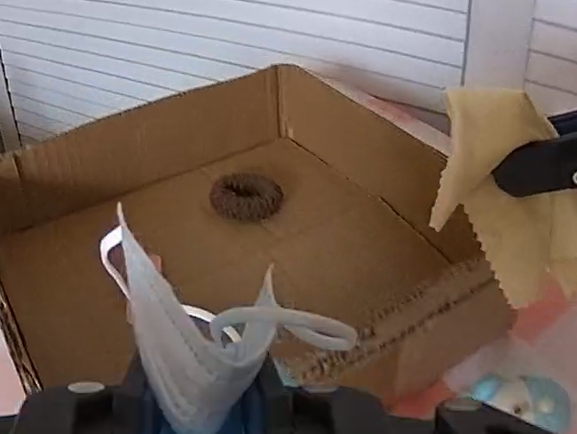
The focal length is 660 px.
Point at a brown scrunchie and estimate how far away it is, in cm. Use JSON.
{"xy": [239, 195], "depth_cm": 43.9}
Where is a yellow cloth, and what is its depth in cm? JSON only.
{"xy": [540, 235], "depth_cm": 22.3}
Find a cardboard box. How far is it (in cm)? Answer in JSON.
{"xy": [352, 247], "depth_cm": 39.8}
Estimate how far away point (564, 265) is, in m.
0.223
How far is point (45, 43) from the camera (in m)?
0.894
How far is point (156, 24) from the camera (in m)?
0.744
